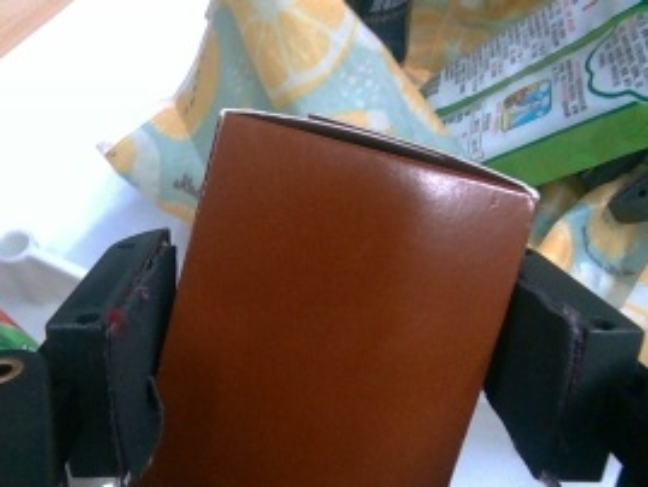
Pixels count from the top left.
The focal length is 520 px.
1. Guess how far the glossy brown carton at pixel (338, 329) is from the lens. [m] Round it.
roughly 0.08 m
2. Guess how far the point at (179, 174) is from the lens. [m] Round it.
roughly 0.18 m
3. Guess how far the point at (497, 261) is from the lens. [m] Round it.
roughly 0.08 m
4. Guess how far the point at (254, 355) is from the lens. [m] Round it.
roughly 0.08 m
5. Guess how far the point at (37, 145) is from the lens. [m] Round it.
roughly 0.29 m
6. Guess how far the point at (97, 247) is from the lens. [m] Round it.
roughly 0.25 m
